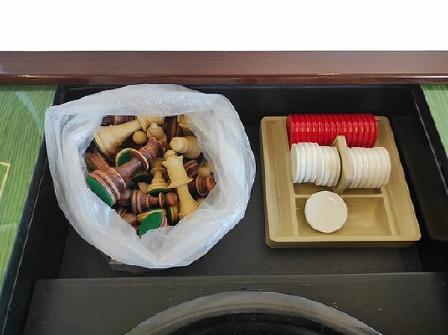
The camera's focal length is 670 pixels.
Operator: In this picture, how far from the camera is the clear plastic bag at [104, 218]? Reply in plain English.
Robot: It's roughly 47.5cm from the lens.
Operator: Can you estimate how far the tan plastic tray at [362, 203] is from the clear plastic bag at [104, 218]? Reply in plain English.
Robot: They're about 20.1cm apart.
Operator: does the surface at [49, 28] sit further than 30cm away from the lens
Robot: Yes.
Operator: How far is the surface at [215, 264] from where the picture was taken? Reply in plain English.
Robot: Roughly 49.5cm from the viewpoint.
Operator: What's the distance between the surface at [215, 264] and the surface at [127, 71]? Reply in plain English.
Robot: About 16.2cm apart.
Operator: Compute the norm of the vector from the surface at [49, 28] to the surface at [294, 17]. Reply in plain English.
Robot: Just about 20.5cm.
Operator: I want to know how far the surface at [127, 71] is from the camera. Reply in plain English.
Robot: It's roughly 51.7cm from the lens.
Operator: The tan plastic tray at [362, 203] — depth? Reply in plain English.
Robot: The tan plastic tray at [362, 203] sits about 52.7cm away.
